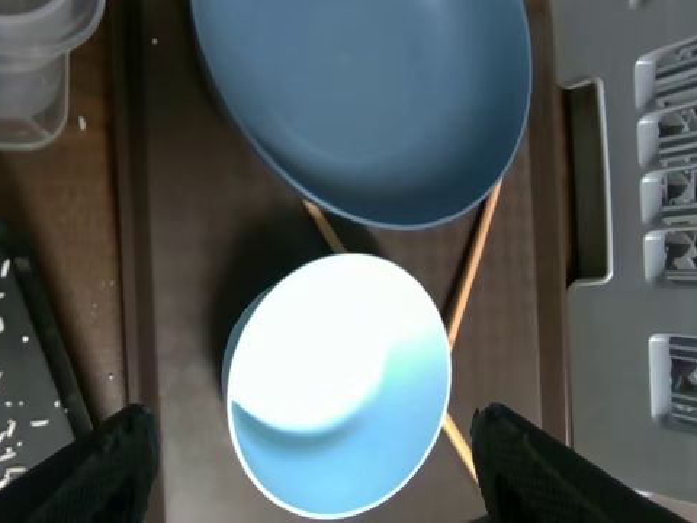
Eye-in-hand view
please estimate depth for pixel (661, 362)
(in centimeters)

33.4 cm or so.

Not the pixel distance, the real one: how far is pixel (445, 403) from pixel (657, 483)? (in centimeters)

That's roughly 20.4 cm.

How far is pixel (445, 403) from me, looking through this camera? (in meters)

I'd estimate 0.242 m.

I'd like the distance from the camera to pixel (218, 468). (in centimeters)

22.8 cm, roughly.

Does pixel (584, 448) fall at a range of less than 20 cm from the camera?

No

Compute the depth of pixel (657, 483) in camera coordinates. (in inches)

13.2 in or so.

